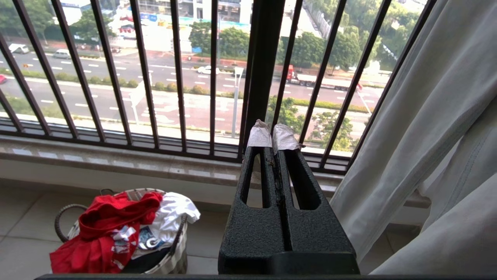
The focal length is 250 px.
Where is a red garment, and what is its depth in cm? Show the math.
Position in the image: (97, 252)
Opposite edges: (82, 214), (132, 254)
Size in the image = √((132 − 82)² + (254 − 214)²) = 64 px
True size ≈ 20.3 cm
Distance = focal length × true size / size in the image = 250 × 20.3 / 64 = 79.3 cm
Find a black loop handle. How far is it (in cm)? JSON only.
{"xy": [63, 237], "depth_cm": 81.8}
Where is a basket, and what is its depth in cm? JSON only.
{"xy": [173, 263], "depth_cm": 84.7}
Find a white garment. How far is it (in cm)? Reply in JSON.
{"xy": [440, 95], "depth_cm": 42.5}
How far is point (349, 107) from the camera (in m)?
1.013
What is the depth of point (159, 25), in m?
0.846
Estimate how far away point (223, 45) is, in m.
0.886
